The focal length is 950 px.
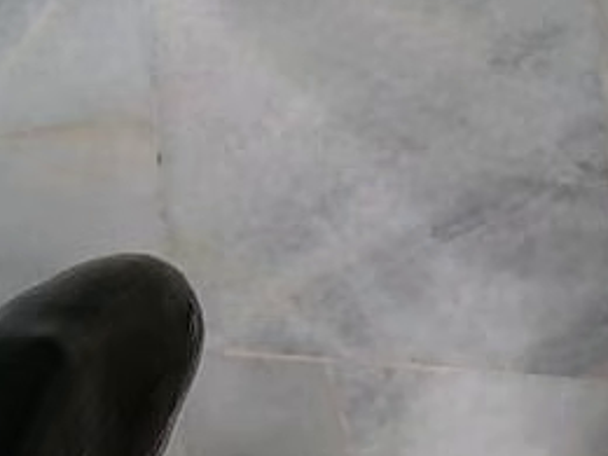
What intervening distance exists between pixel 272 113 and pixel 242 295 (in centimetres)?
13.1

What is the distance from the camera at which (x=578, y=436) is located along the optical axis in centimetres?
63.4

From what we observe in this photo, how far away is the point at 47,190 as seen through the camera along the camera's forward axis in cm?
68.9

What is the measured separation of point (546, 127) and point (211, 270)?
259mm

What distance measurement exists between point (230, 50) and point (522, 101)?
0.695 feet

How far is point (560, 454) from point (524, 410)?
0.039 meters

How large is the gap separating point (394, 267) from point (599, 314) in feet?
0.485

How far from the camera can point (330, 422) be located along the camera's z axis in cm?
64.7

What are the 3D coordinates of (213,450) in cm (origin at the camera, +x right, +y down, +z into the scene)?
(-6.1, 15.2, 64.4)

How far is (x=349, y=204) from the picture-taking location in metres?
0.675

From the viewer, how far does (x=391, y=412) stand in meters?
0.645

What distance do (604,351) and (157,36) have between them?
38.5 cm

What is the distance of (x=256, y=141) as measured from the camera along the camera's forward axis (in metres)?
0.685

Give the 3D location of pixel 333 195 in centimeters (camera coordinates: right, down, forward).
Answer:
(2.1, -2.2, 67.7)

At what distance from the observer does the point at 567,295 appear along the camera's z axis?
65.2 centimetres

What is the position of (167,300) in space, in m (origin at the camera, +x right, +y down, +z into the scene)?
(-0.014, 0.008, 0.099)

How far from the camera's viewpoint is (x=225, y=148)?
68.6 centimetres

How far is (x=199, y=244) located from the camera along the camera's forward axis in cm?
67.6
